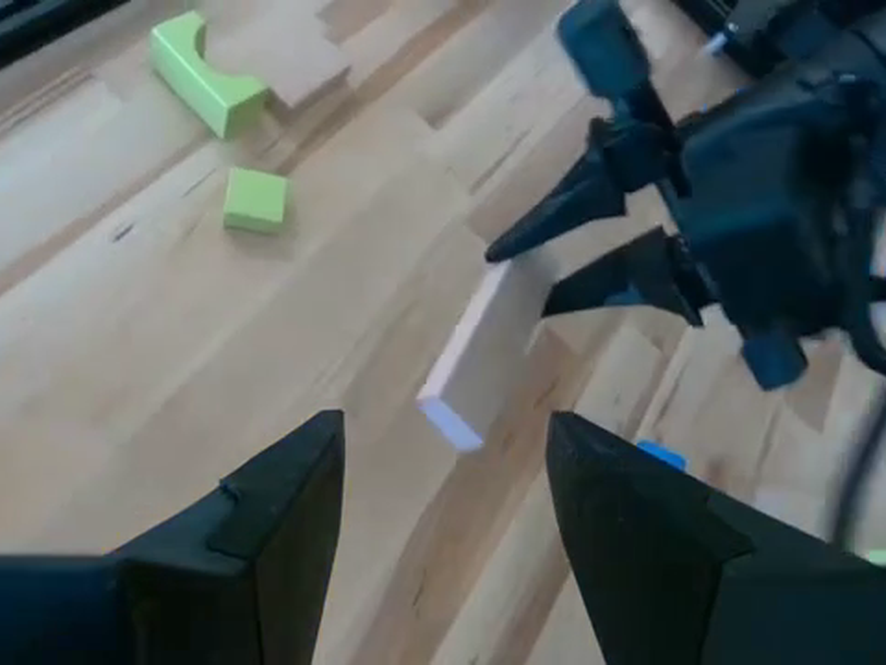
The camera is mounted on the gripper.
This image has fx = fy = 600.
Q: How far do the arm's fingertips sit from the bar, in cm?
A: Approx. 13.1 cm.
